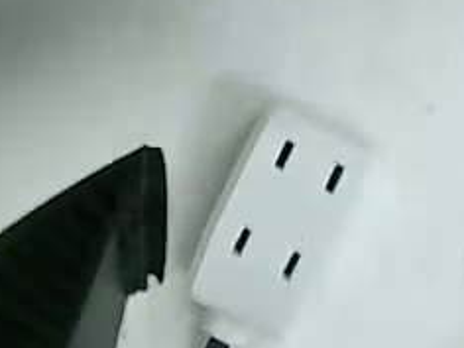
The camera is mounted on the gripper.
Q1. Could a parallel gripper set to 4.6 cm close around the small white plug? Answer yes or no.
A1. yes

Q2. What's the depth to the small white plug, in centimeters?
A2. about 22.8 cm

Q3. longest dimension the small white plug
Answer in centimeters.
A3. about 6.1 cm

